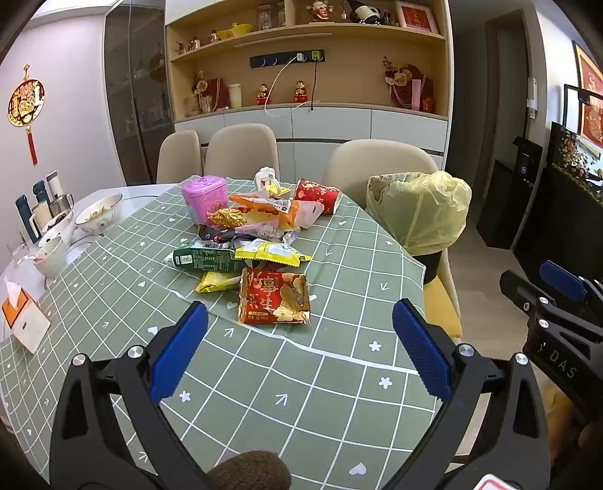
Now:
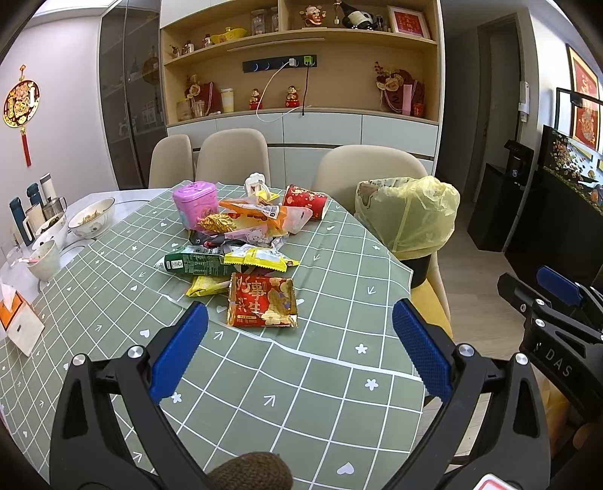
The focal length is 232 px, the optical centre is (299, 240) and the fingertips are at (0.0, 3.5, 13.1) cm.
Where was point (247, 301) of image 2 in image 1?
[259, 297]
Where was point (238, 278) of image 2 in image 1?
[249, 273]
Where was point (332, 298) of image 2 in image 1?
[345, 294]
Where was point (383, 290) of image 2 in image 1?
[397, 286]
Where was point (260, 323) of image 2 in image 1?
[272, 319]
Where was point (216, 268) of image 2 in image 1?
[227, 263]
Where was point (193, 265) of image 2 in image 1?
[203, 260]
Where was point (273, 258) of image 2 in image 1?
[286, 252]
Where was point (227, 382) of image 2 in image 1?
[238, 381]
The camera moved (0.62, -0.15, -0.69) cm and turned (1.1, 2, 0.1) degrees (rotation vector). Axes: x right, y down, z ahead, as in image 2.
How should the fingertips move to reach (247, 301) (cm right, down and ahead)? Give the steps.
In image 1: (259, 297)
Lens distortion: small
With the camera's turn undone = (259, 297) rotated by (-1.1, -2, -0.1) degrees = (250, 302)
Shift in x = 250 - 247 = 3 px, too small to triangulate
Depth: about 27.9 cm
Right of the camera: about -6.5 cm
Down from the camera: about 7.6 cm
Offset = (right, down, depth) - fingertips = (-6.5, 7.6, 27.9) - (0.0, 3.5, 13.1) = (-6.5, 4.1, 14.8) cm
Between the fingers? no
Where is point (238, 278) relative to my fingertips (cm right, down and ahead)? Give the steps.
In image 1: (249, 273)
Lens distortion: small
With the camera's turn undone = (249, 273) rotated by (-1.1, -2, -0.1) degrees = (240, 278)
Shift in x = 240 - 238 = 2 px, too small to triangulate
Depth: about 28.9 cm
Right of the camera: about -7.8 cm
Down from the camera: about 4.9 cm
Offset = (right, down, depth) - fingertips = (-7.8, 4.9, 28.9) - (0.0, 3.5, 13.1) = (-7.8, 1.4, 15.8) cm
Between the fingers? no
